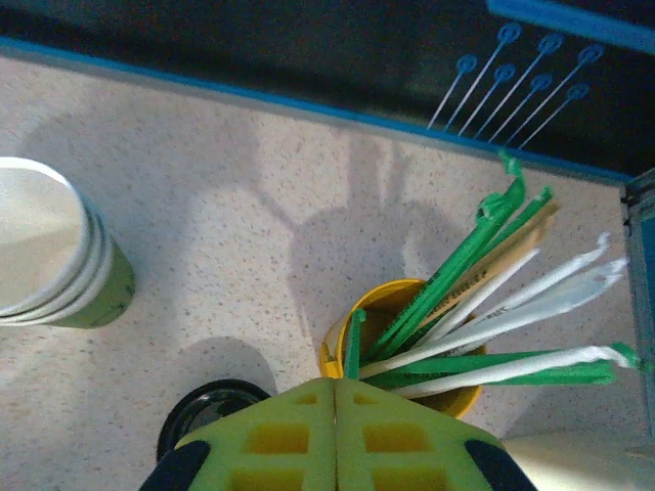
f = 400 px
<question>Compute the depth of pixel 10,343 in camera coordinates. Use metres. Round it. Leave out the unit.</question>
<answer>0.32</answer>
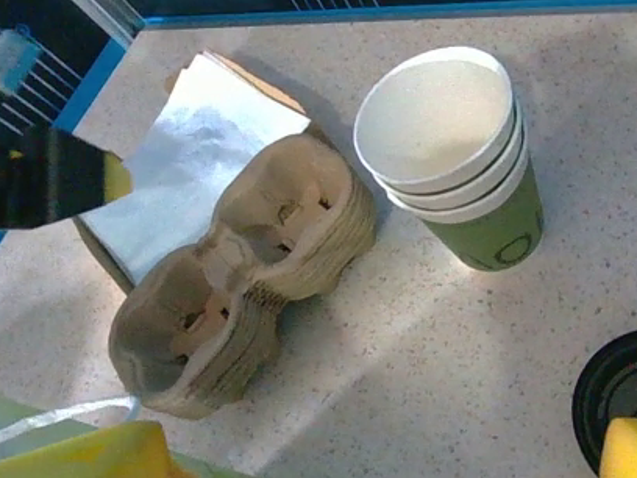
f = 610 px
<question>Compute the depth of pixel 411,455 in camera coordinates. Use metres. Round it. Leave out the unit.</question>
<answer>0.38</answer>
